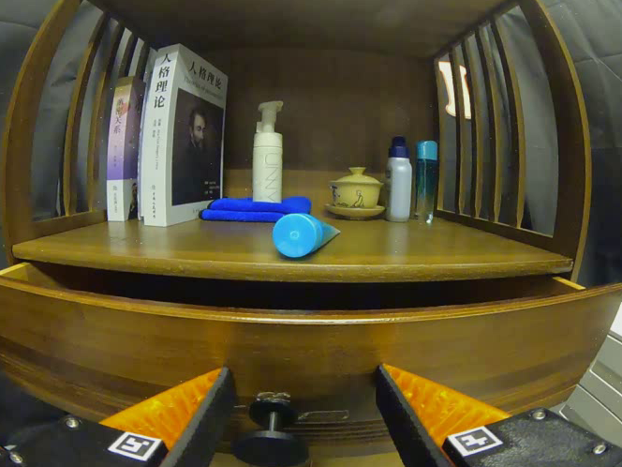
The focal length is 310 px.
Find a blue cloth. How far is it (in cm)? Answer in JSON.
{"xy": [242, 209], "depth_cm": 39.2}
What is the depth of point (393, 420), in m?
0.104
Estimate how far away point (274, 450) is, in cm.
10.4
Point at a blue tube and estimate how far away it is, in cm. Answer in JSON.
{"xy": [304, 233], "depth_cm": 20.5}
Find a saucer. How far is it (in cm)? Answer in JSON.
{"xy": [359, 214], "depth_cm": 41.6}
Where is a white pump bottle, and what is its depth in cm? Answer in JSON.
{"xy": [267, 139], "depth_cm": 42.0}
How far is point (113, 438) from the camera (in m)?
0.061
